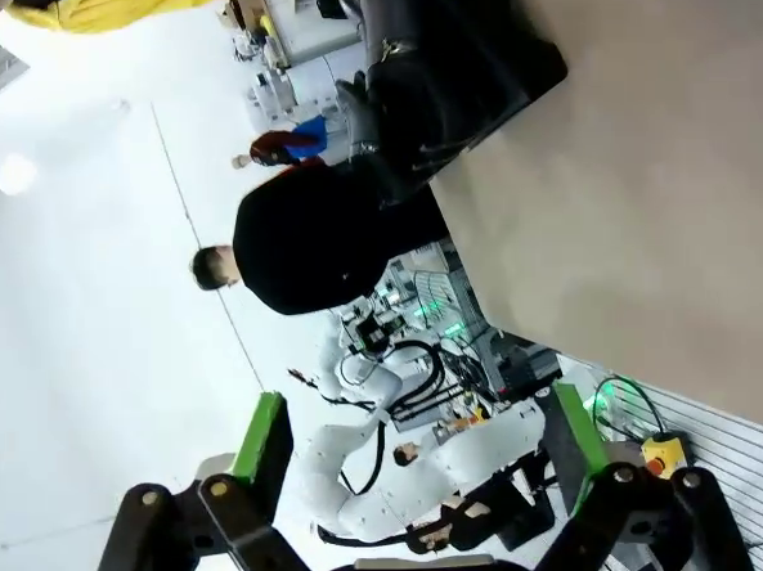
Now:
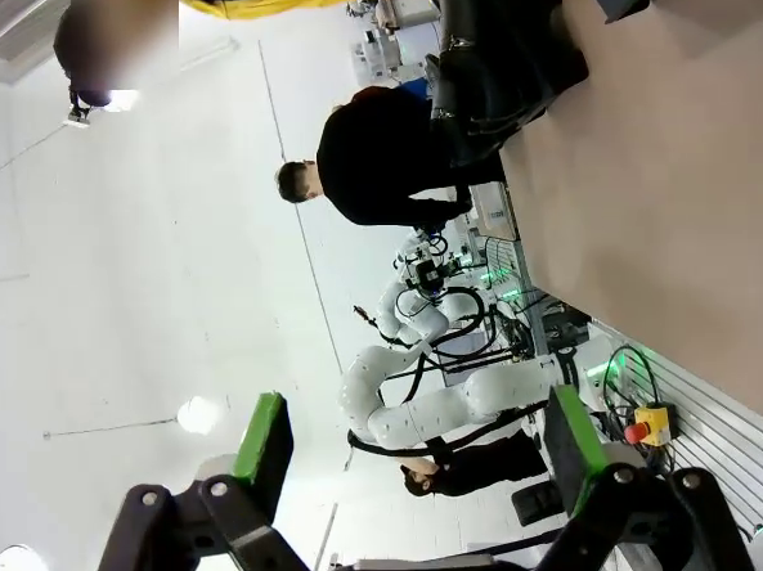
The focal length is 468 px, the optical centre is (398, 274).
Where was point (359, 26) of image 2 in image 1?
[249, 70]
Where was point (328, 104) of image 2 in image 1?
[228, 158]
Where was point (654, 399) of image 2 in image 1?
[658, 428]
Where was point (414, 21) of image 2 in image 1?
[305, 57]
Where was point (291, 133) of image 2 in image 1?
[193, 192]
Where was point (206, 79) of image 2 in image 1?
[100, 146]
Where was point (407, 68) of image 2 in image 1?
[302, 108]
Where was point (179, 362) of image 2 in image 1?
[118, 448]
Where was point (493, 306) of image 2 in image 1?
[437, 345]
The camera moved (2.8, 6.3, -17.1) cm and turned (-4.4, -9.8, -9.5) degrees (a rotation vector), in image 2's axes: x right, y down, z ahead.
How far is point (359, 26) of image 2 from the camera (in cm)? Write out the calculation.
Same point in image 1: (249, 70)
Lens distortion: too large to triangulate
Depth ≈ 442.1 cm
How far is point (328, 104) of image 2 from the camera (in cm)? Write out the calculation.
Same point in image 1: (228, 158)
Lens distortion: too large to triangulate
Depth ≈ 461.2 cm
